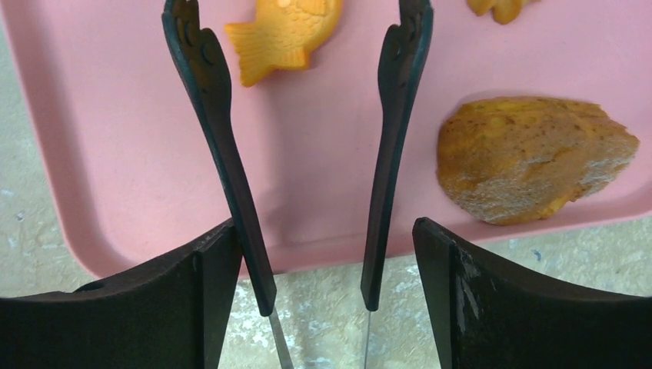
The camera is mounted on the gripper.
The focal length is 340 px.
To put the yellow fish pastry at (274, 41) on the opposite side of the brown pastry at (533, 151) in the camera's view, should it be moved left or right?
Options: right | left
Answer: right
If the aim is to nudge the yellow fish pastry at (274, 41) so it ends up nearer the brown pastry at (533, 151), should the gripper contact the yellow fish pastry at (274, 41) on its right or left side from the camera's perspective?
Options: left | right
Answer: left
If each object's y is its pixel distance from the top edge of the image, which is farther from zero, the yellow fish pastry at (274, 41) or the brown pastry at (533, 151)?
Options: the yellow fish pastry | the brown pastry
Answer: the brown pastry
